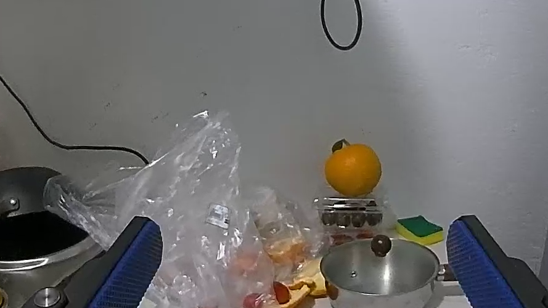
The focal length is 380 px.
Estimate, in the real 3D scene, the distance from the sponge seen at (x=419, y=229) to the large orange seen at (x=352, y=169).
8.5 inches
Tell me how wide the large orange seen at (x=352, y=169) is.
3.9 inches
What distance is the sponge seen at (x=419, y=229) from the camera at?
27.5 inches
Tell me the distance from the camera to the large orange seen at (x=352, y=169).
24.4 inches
